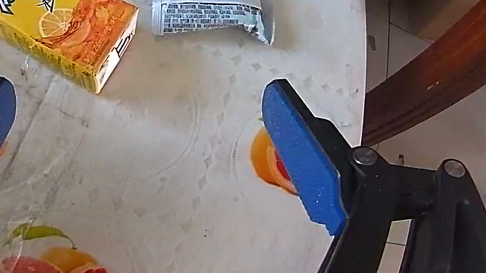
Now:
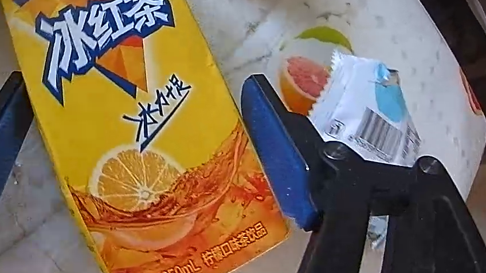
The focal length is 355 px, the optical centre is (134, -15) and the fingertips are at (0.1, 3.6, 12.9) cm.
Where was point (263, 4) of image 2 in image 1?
out of view
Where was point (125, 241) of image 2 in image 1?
[68, 45]
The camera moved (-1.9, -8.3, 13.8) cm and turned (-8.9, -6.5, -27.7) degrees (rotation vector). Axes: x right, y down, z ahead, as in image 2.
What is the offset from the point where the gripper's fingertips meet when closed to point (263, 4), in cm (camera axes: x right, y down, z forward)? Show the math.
Same point in image 1: out of view, so can't triangulate
Depth by eye ~ 16.3 cm
Right of the camera ~ 6.2 cm
Down from the camera ~ 0.9 cm
Offset = (right, down, depth) - fingertips = (6.2, 0.9, 16.3) - (0.1, 3.6, 12.9) = (6.1, -2.7, 3.4) cm
If I closed now, would that point be between the fingertips? no
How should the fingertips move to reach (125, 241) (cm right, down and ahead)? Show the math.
Same point in image 1: (68, 45)
Lens distortion: too large to triangulate
Depth by eye ~ 8.1 cm
Right of the camera ~ -0.2 cm
Down from the camera ~ 7.2 cm
Offset = (right, down, depth) - fingertips = (-0.2, 7.2, 8.1) - (0.1, 3.6, 12.9) = (-0.3, 3.6, -4.8) cm
If I closed now, would that point be between the fingertips? no
